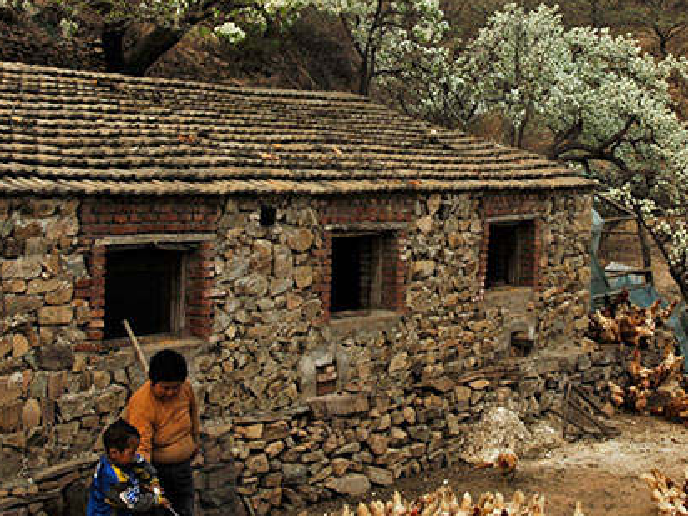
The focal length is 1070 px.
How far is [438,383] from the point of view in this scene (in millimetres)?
11078

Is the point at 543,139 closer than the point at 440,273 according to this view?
No

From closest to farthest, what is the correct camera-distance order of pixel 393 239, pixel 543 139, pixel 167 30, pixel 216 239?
pixel 216 239
pixel 393 239
pixel 167 30
pixel 543 139

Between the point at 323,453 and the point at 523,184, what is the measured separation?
3715 mm

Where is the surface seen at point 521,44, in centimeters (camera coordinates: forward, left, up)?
(1855, -314, 377)

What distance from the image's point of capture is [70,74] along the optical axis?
10797 mm

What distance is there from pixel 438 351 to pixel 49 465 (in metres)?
4.32

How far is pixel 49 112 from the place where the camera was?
9462 mm

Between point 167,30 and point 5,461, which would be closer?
point 5,461

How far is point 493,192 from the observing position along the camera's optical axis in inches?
455

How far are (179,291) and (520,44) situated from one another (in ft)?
36.6

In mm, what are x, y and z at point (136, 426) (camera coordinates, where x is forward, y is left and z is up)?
(7656, 1407, -1135)

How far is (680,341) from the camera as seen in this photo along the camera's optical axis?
1482cm

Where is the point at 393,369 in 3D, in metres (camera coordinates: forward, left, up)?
(10.59, -0.49, -1.07)

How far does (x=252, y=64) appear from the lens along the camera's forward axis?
1949 cm

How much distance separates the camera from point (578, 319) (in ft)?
42.6

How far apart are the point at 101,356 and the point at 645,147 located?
12.3 metres

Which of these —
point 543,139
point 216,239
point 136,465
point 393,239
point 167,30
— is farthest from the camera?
point 543,139

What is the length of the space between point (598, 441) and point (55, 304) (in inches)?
264

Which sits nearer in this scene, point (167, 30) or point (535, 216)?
point (535, 216)

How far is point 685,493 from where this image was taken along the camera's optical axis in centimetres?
919

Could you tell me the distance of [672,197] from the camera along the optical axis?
1751 cm

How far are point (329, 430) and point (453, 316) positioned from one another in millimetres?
1912
